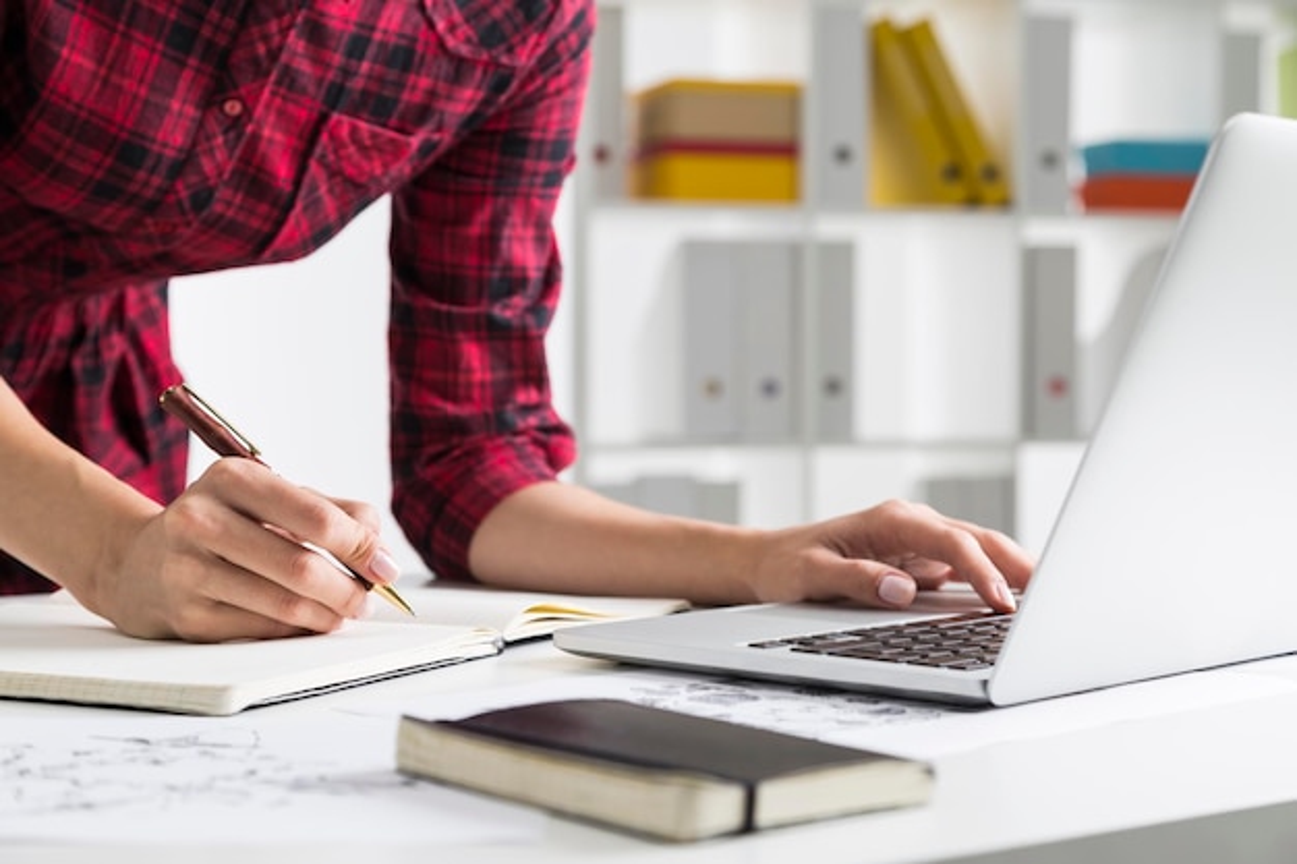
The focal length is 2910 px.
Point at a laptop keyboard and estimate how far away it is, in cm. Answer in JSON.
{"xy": [912, 641], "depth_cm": 138.2}
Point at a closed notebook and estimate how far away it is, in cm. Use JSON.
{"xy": [657, 769], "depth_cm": 104.3}
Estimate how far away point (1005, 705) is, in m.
1.267
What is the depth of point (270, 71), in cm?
175.3
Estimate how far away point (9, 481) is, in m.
1.511
